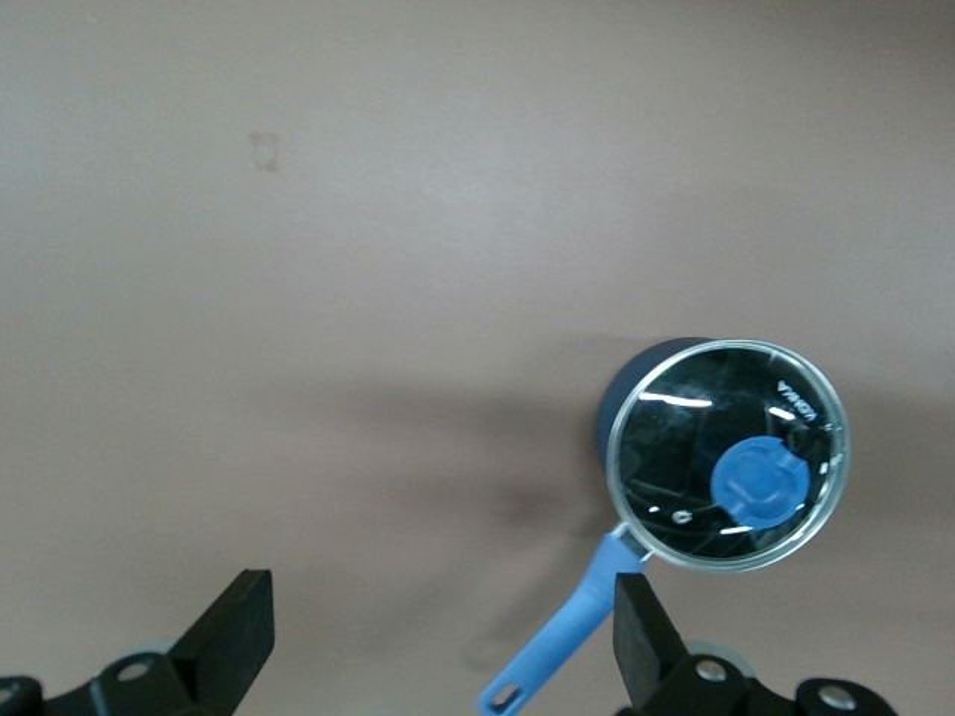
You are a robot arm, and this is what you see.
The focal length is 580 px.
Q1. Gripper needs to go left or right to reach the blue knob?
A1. right

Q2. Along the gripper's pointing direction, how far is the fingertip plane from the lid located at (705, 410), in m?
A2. 0.243

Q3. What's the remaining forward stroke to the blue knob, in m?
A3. 0.201

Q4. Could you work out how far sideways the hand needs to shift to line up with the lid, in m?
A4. right 0.167

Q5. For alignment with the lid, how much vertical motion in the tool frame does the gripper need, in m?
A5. up 0.008

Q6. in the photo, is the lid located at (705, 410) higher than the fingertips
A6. yes

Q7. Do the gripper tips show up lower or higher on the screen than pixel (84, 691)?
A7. higher

